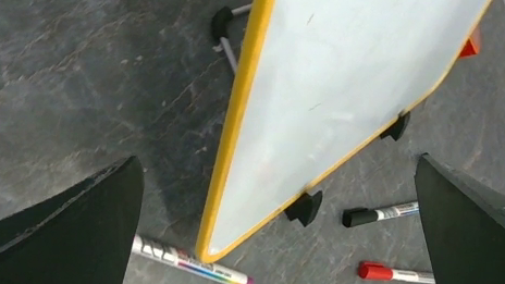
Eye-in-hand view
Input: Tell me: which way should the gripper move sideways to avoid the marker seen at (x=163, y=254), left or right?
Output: right
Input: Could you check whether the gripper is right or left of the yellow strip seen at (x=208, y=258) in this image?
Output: right
